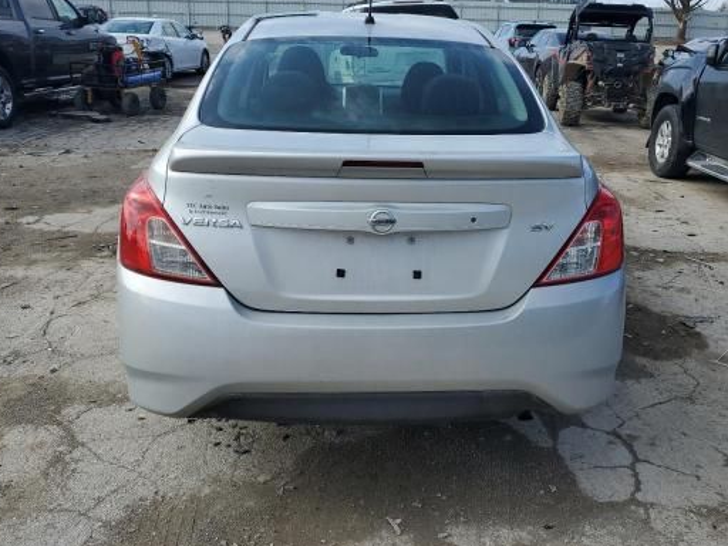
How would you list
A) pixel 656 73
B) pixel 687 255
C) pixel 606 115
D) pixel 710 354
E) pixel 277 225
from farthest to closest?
pixel 606 115 → pixel 656 73 → pixel 687 255 → pixel 710 354 → pixel 277 225

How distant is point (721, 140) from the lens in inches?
272

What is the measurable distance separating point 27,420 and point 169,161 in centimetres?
159

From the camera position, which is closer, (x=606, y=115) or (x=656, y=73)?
(x=656, y=73)

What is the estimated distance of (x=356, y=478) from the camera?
9.58 feet

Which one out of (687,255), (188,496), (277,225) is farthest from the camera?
(687,255)

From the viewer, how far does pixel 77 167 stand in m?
8.74

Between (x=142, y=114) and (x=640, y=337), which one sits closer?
(x=640, y=337)

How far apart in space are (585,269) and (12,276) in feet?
13.3

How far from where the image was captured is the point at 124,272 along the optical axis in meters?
2.52

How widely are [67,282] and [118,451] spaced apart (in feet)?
7.21

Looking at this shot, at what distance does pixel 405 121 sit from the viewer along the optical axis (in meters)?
2.87

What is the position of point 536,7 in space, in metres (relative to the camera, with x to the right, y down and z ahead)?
(9.53, -14.62, 40.50)

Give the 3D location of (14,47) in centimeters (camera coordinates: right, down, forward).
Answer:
(-496, -320, 1069)

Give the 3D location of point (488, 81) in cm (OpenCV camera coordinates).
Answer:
(55, -84, 325)

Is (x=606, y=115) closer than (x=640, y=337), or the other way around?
(x=640, y=337)

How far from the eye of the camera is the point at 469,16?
39.6m

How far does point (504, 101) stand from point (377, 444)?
154 centimetres

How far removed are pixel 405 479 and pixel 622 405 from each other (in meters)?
1.19

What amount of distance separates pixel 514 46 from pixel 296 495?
56.5 feet

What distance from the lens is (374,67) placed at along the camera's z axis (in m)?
3.36

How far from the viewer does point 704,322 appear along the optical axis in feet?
14.4

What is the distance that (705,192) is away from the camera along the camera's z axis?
7771 mm
